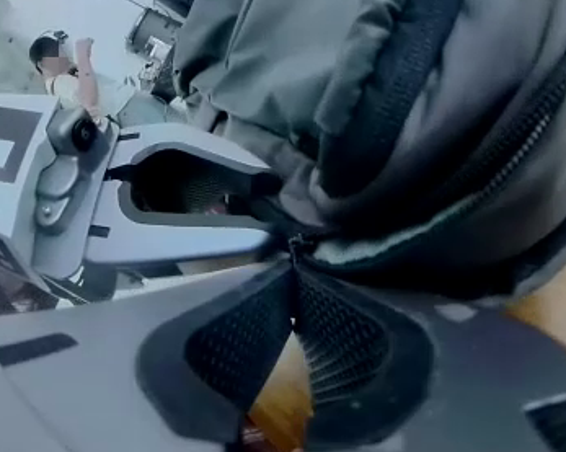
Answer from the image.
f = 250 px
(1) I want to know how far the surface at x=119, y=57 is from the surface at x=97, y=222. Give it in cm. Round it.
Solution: 316
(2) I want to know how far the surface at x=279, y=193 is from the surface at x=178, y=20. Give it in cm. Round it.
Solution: 334
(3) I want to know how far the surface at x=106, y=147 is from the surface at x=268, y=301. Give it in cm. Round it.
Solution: 13
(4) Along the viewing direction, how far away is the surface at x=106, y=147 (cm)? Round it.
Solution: 13
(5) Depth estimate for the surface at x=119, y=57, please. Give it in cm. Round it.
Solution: 205
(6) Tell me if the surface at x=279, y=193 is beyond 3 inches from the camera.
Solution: Yes
